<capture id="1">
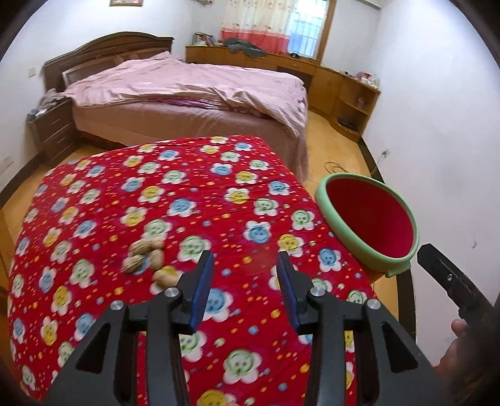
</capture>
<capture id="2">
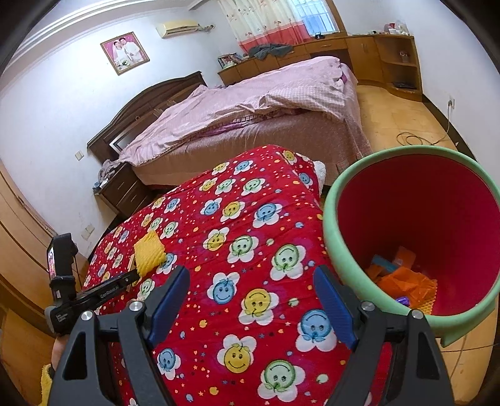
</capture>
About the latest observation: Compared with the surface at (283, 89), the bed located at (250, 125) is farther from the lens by 15.7 cm.
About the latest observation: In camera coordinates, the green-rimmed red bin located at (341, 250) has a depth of 14.4 cm.
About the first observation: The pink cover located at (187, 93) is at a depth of 85.5 cm.
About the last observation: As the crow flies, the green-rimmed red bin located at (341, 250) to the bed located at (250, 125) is 81.6 cm.
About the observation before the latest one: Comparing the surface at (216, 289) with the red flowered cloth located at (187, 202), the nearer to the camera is the surface at (216, 289).
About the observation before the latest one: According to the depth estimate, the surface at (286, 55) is 242.9 cm from the camera.
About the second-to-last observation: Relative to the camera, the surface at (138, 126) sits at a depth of 95.5 cm.
